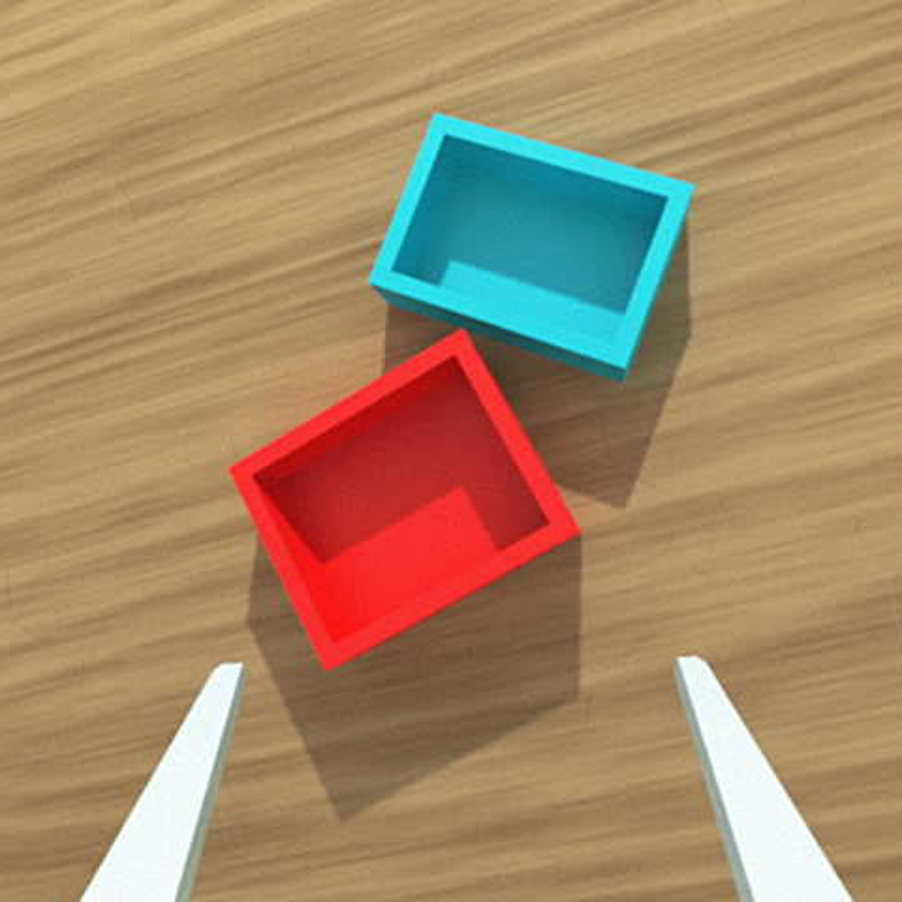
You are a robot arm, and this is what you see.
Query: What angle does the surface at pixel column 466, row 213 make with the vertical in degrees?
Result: 90 deg
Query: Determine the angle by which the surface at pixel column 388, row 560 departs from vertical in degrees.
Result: 90 deg
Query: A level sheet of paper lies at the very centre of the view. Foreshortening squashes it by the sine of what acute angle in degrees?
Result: 77 deg
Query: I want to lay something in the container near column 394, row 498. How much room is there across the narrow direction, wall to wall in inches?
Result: 3 inches
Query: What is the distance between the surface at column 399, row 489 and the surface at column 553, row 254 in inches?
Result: 4 inches
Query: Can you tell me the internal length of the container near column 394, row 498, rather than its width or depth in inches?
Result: 3 inches
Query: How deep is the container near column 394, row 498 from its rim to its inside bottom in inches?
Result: 1 inch
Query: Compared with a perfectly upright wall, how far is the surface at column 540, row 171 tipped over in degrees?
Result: 0 deg
